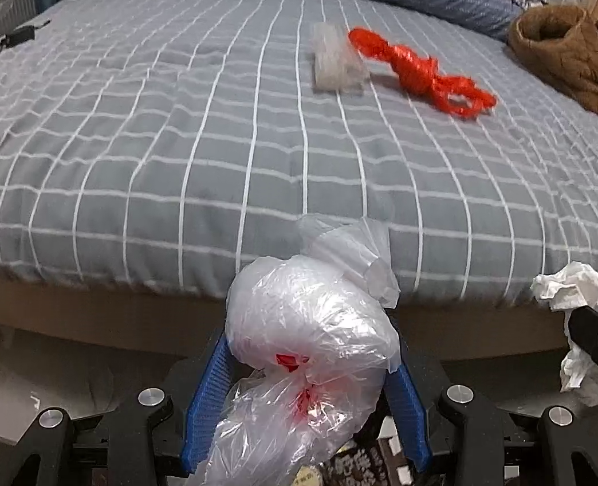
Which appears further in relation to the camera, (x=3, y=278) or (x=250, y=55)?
(x=250, y=55)

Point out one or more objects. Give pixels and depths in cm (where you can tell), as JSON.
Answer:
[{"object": "bed", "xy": [136, 156], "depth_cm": 27.9}, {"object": "brown garment", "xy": [588, 70]}, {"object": "small clear wrapper", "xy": [336, 59]}, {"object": "red plastic bag", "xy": [422, 70], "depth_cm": 39.2}, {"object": "clear plastic bag", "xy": [302, 363]}]

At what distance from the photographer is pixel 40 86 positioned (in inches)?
13.49

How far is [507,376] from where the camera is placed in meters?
0.72

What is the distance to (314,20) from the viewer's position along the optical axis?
62.9cm

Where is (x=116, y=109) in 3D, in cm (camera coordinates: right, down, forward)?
(-19.6, -14.4, 32.3)

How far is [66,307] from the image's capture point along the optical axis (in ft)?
1.13

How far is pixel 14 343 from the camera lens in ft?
2.08

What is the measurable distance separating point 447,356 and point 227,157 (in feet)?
1.33

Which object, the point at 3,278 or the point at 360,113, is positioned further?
the point at 360,113

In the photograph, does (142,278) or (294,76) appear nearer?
(142,278)

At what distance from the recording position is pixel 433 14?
863 millimetres

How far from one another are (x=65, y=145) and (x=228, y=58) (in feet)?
0.82

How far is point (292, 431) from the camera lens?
0.08 metres

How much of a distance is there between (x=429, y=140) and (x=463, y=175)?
6.4 cm

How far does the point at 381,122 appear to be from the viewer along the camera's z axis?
1.207ft

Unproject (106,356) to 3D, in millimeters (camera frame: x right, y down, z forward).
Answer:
(-420, 246, 656)

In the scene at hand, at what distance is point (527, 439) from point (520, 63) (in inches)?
40.12
